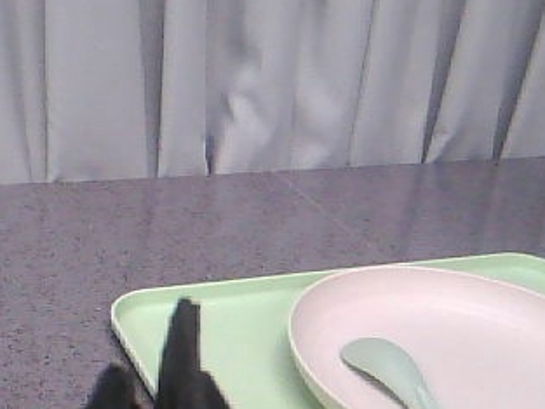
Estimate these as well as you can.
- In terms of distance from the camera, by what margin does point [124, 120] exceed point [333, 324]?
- 0.203 meters
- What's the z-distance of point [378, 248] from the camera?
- 0.733 meters
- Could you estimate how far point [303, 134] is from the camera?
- 0.882 meters
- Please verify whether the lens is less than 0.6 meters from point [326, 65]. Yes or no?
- no
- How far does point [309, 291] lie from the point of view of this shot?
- 0.564 meters
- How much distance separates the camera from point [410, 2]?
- 0.871 meters
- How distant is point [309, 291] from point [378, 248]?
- 0.183 meters
